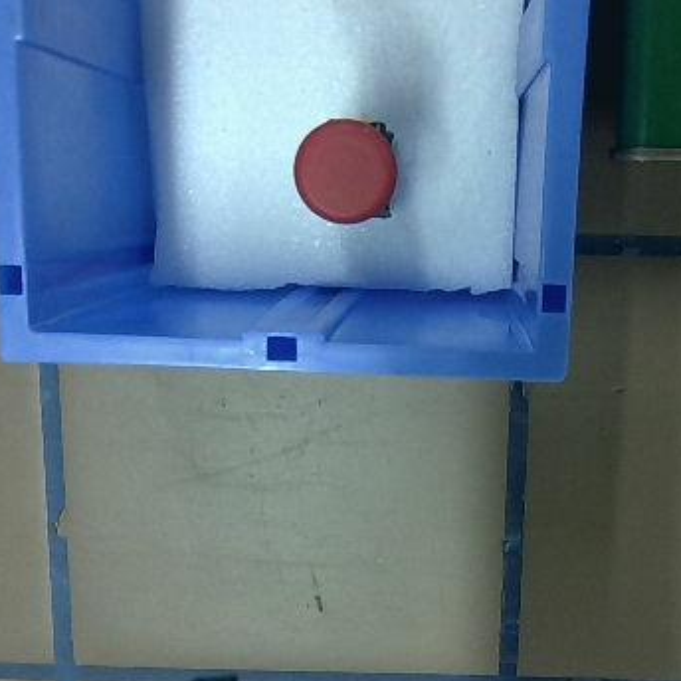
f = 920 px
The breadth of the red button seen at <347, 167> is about 0.04 m.
